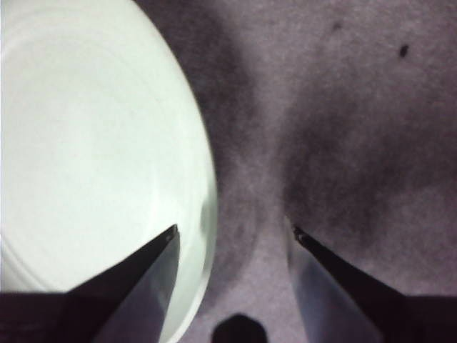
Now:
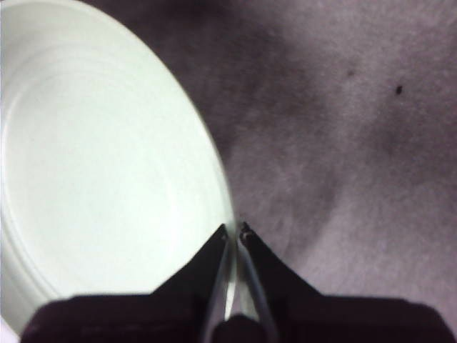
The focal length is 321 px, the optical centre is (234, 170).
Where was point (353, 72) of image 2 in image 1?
[340, 24]
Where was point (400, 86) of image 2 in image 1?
[406, 46]
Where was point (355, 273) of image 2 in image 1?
hidden
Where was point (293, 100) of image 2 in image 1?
[258, 64]
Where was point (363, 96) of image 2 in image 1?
[352, 60]
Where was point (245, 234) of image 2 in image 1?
on the gripper
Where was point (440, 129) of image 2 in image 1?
out of view
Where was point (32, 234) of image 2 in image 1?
out of view
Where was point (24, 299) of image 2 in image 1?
out of view
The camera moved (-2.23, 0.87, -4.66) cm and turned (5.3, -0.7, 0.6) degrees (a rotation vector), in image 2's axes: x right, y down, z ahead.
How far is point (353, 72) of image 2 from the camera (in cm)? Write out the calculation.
In image 1: (340, 24)
Lens distortion: small
Without the rotation = (340, 24) rotated by (-5.3, 0.7, -0.6) degrees = (339, 57)
Disparity in y = 57 - 72 = -15 px
Pixels from centre = 57 - 170 = -113 px
Depth = (focal length × move down - pixels from centre × move ahead) / disparity = (321 × 0.87 - (-113) × (-4.66)) / (-15) = (279.27 - 526.58) / (-15) = -247.31 / (-15) = 16.5 cm
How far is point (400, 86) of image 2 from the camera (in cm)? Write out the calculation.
In image 1: (406, 46)
Lens distortion: small
Without the rotation = (406, 46) rotated by (-5.3, 0.7, -0.6) degrees = (405, 77)
Disparity in y = 77 - 86 = -9 px, too small to triangulate
Depth by eye ≈ 16.1 cm
